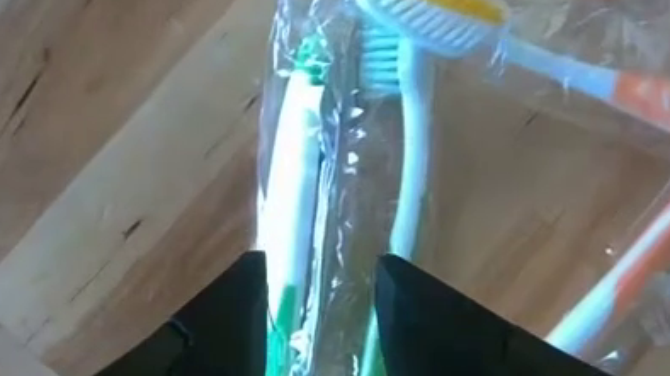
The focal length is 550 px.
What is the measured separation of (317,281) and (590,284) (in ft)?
0.240

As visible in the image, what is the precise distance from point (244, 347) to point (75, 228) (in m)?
0.075

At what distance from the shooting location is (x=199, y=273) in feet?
0.442

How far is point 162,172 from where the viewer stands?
0.432 ft

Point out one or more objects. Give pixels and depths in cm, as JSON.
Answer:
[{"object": "green wrapped toothbrush", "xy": [289, 199], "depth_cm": 12.9}]

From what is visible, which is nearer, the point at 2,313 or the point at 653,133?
the point at 2,313

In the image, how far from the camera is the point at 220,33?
132mm

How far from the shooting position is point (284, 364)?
0.129 m

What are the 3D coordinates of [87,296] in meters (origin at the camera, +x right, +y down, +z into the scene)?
(-0.061, 0.027, 0.130)

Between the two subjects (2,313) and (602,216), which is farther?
(602,216)

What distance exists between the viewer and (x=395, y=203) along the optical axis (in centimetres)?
13.8

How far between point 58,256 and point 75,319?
0.016m

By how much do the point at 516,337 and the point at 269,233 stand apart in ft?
0.228

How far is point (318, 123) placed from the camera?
0.130 m

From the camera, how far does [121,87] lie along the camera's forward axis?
0.423 feet

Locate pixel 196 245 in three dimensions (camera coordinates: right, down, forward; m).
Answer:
(-0.035, 0.014, 0.134)

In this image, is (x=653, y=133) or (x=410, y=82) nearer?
(x=410, y=82)

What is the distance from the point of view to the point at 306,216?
130 mm
